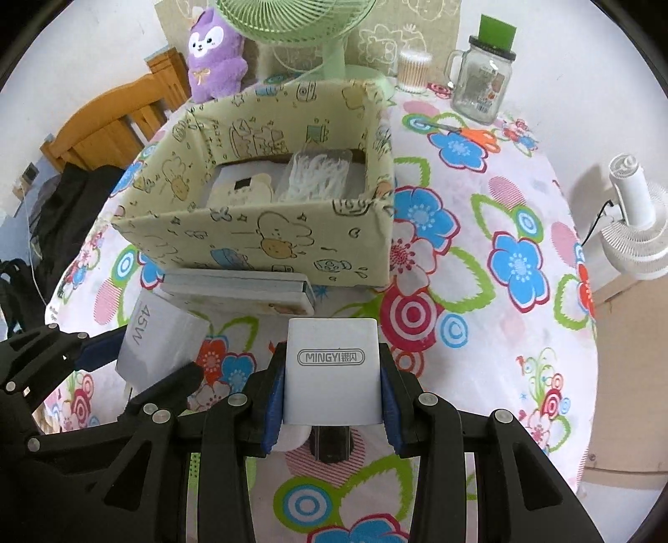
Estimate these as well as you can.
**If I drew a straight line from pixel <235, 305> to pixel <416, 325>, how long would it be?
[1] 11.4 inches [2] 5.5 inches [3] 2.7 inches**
[2]

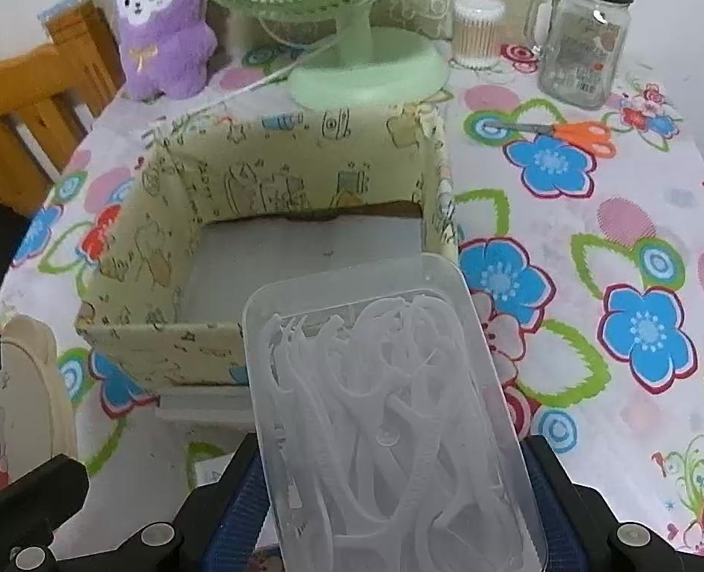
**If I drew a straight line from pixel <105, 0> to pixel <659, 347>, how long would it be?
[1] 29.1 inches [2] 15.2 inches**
[1]

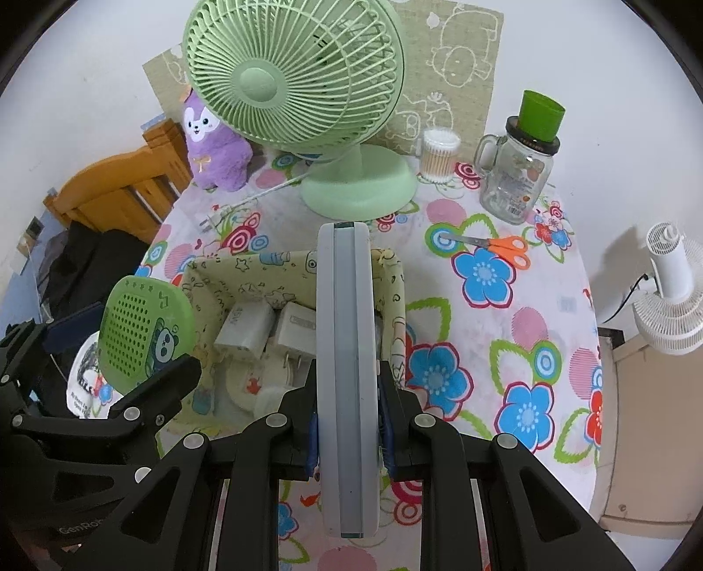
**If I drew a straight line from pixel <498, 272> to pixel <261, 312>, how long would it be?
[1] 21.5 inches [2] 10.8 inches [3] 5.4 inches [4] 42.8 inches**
[2]

